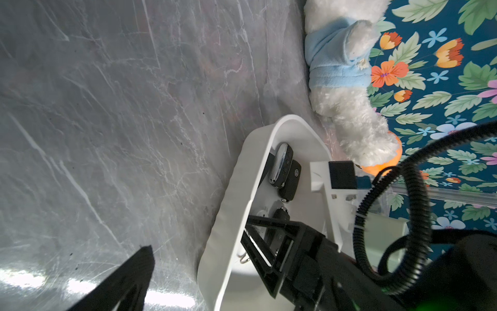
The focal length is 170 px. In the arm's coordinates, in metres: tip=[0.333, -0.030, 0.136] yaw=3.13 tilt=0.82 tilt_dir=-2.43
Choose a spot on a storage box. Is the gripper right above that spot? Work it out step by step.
Storage box: pixel (235, 191)
Going straight down, the gripper lands at: (171, 209)
Gap right in the picture: about 0.064 m
Gap up in the picture: about 0.017 m
Picture right, in the arm's axes = (cos(yaw), sin(yaw)) = (cos(3.13), sin(3.13)) = (-1.000, 0.012)
Picture up, in the arm's axes = (-sin(yaw), cos(yaw)) = (-0.012, -1.000)
Move = gap right * picture right + gap up * picture up = 0.064 * (-1.000, 0.012) + 0.017 * (-0.012, -1.000) = (-0.064, -0.016) m
New position = tip + move = (0.333, -0.030) + (-0.064, -0.016) = (0.269, -0.046) m
Distance to move = sqrt((-0.064)^2 + (-0.016)^2) = 0.066 m
Lined up (within 0.02 m)? 0.066 >= 0.02, so no
